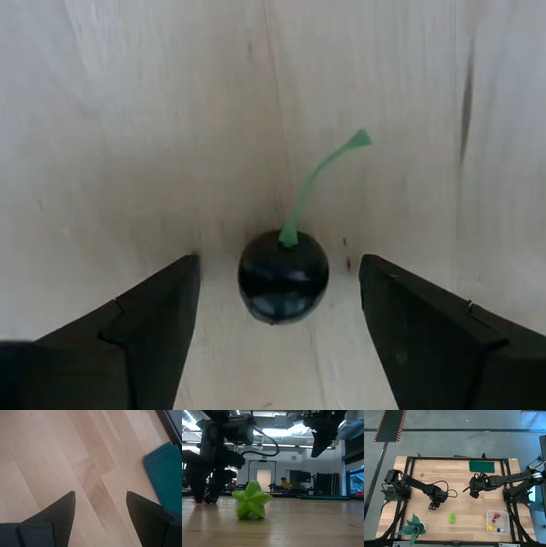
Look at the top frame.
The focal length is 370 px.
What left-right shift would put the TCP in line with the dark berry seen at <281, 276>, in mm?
left 2
